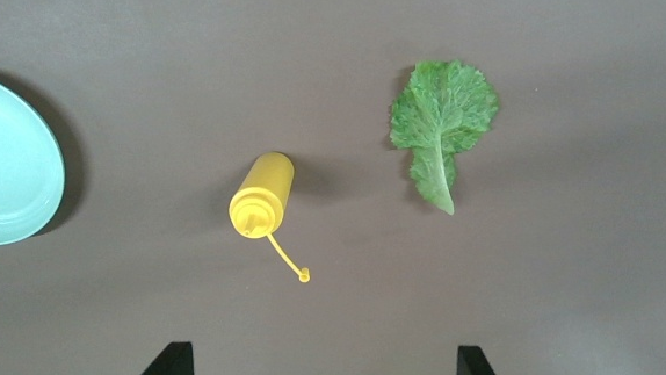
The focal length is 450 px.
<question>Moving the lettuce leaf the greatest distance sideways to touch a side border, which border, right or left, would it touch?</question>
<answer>left</answer>
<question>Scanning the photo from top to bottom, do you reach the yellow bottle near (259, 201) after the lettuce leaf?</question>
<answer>yes</answer>
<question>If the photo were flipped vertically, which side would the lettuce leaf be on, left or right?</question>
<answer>right</answer>
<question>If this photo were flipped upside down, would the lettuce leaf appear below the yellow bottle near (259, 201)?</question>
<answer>yes</answer>
